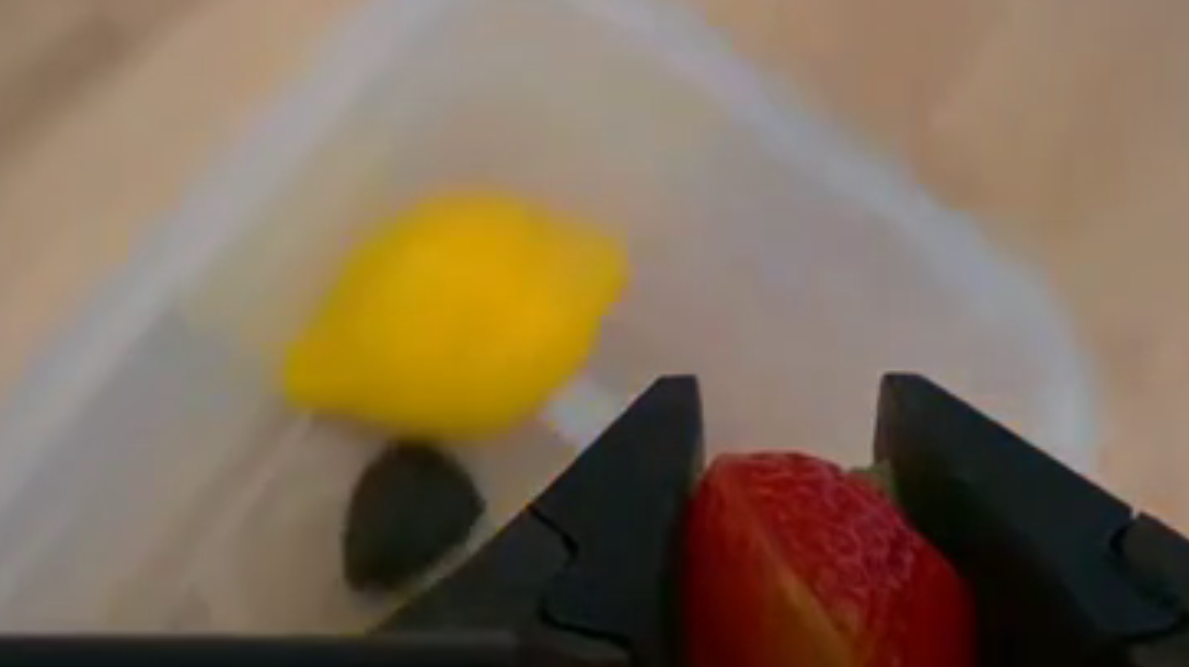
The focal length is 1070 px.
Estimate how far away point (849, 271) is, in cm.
25.4
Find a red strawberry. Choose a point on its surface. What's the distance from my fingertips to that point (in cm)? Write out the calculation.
Where the fingertips would meet: at (761, 420), depth ≈ 11.0 cm
Red strawberry: at (826, 599), depth ≈ 7.0 cm
Ahead = object depth - fingertip depth = 7.0 - 11.0 = -4.0 cm
Right of the fingertips ≈ 0.1 cm
Down from the fingertips ≈ 0.5 cm
Total distance = √(ahead² + right² + down²) = √((-4.0)² + 0.1² + 0.5²) = 4.0 cm
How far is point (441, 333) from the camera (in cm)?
17.8
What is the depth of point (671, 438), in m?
0.09
